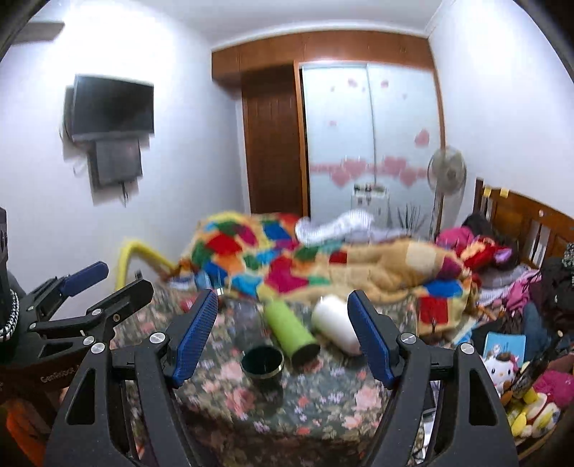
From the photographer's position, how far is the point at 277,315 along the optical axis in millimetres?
476

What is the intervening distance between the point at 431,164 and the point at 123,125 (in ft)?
7.606

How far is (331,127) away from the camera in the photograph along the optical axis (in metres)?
2.048

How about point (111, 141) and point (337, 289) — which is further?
point (111, 141)

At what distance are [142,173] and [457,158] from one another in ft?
8.342

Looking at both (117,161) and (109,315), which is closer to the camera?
(109,315)

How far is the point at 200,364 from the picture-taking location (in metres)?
0.411

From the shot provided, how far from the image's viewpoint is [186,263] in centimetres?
108.1

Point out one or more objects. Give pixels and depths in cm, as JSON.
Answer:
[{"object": "cup", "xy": [262, 362], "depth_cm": 35.8}, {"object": "green bottle", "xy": [291, 332], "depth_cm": 42.2}]

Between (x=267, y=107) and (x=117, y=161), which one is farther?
(x=267, y=107)

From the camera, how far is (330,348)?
0.433 metres

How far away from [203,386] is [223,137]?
277.2 cm

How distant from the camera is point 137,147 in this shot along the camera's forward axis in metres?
1.246

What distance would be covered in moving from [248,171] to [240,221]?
6.761 feet

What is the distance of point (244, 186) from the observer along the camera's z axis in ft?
10.474

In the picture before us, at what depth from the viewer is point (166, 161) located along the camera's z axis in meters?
1.661

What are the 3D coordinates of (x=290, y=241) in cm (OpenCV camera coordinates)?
(5.5, 1.8, 117.8)

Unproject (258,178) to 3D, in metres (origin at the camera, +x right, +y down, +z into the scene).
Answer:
(-0.313, -0.847, 3.090)
